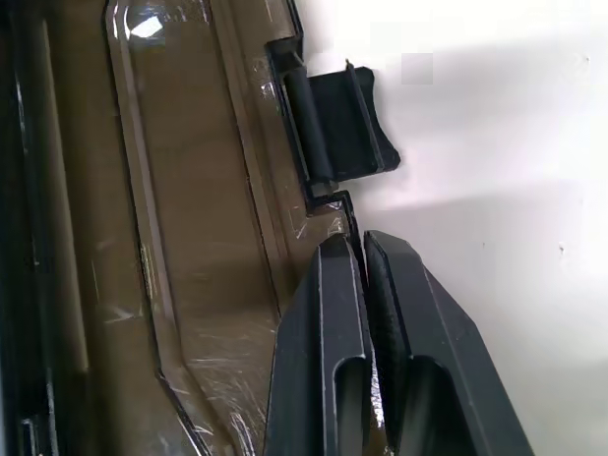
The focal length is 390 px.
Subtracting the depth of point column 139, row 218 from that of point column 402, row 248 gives -0.026m.
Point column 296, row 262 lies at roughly 0.101m from the camera.
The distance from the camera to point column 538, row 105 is 0.118m.
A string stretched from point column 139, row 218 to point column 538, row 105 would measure 0.123m.
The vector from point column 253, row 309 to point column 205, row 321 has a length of 0.013m.
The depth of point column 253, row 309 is 0.100m.
